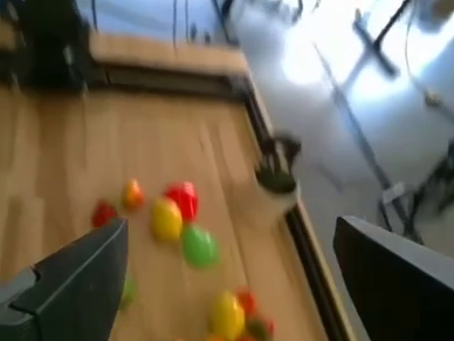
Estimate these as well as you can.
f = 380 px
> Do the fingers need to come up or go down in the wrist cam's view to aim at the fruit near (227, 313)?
Down
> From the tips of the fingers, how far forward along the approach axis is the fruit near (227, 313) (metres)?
0.262 metres
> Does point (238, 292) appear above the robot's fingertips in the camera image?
No
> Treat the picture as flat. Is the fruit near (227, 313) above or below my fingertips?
Below
